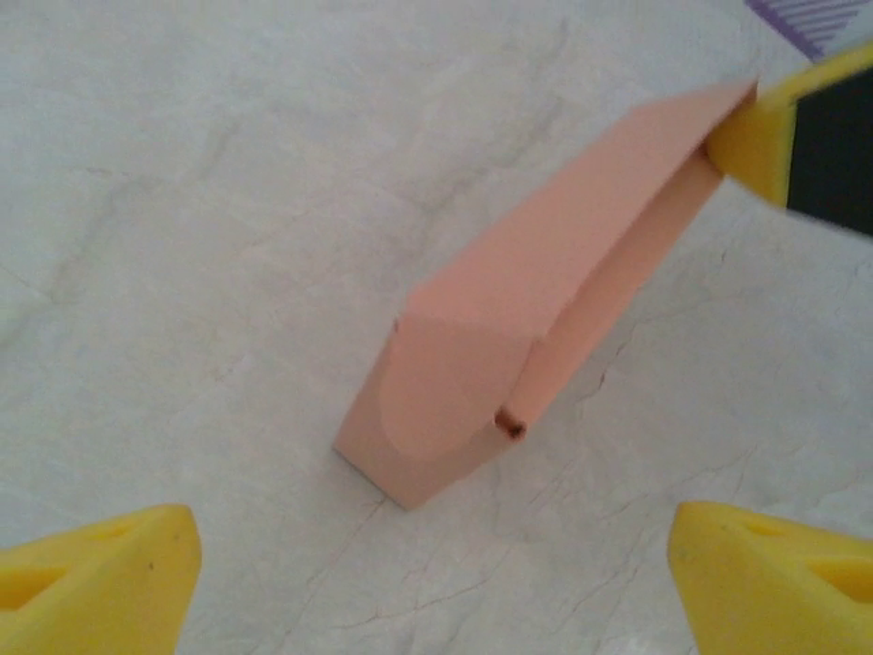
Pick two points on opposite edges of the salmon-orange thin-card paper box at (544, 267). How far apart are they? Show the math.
True size ≈ 18.0 cm
Endpoints: (374, 482), (679, 97)
Size in pixels = √((679 − 374)² + (482 − 97)²) = 491 px
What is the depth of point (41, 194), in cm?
22.9
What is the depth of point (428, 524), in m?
0.21
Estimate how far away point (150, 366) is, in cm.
20.8
